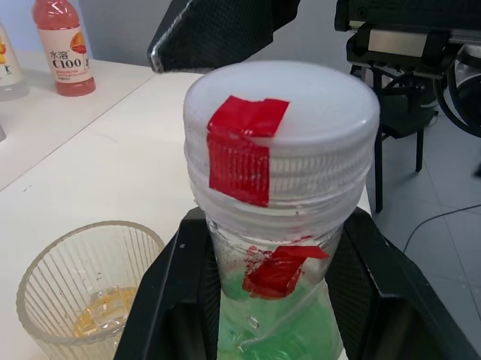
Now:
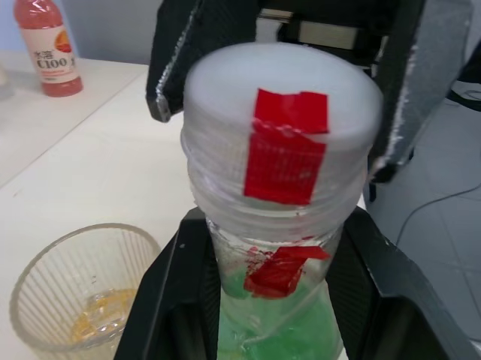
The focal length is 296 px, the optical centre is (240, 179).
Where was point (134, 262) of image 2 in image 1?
[139, 260]
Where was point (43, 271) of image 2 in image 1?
[50, 265]
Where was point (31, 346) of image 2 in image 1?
[35, 337]
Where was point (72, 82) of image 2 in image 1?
[85, 83]
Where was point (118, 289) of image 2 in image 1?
[122, 287]
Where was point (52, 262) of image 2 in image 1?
[59, 256]
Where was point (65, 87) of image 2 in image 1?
[78, 87]
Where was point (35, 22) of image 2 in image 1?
[53, 23]
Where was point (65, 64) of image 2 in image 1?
[80, 65]
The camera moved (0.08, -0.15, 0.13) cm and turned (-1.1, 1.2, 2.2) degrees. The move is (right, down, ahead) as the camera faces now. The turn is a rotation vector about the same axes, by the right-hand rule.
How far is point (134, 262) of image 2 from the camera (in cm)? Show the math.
Match in image 1: (139, 260)
Lens distortion: small
Without the rotation = (139, 260) rotated by (1.1, -1.2, -2.2) degrees = (136, 258)
Parallax in y = 258 - 262 = -4 px, too small to triangulate
Depth ≈ 18.0 cm
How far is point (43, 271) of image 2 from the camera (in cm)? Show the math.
Match in image 1: (50, 265)
Lens distortion: small
Without the rotation = (50, 265) rotated by (1.1, -1.2, -2.2) degrees = (46, 267)
Parallax in y = 267 - 271 = -4 px, too small to triangulate
Depth ≈ 15.1 cm
